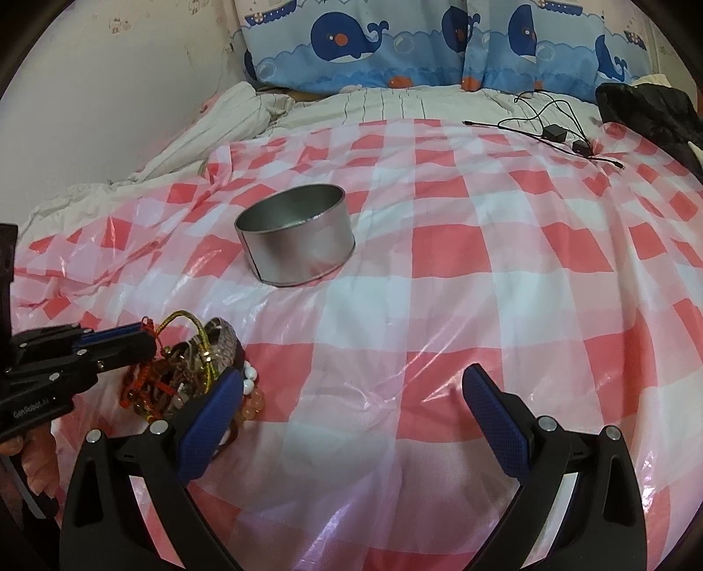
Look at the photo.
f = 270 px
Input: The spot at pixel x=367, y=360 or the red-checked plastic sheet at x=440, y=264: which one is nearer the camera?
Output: The spot at pixel x=367, y=360.
